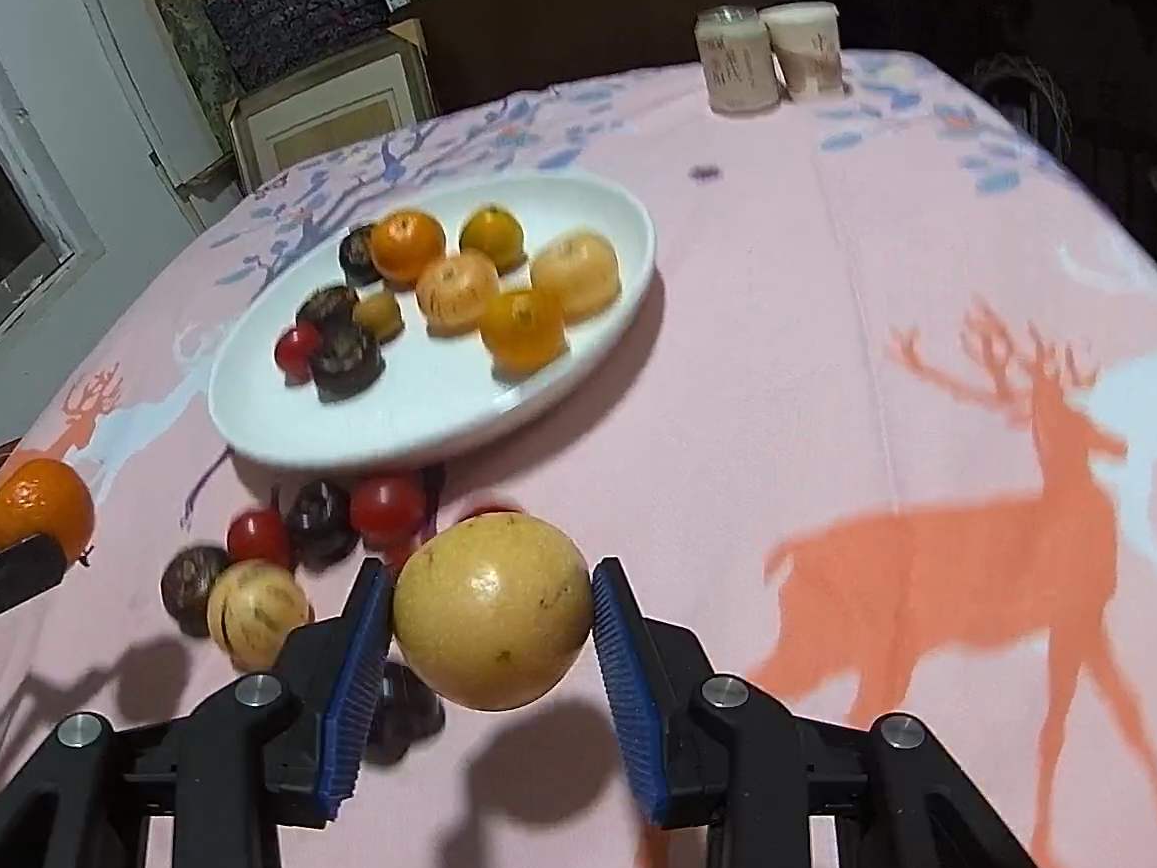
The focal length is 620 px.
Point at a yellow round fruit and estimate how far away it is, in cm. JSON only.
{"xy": [493, 614], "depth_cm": 10.8}
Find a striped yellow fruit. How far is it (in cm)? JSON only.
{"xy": [257, 614], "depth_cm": 20.5}
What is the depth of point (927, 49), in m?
0.851
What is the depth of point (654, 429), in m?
0.241
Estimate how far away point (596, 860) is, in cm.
13.3
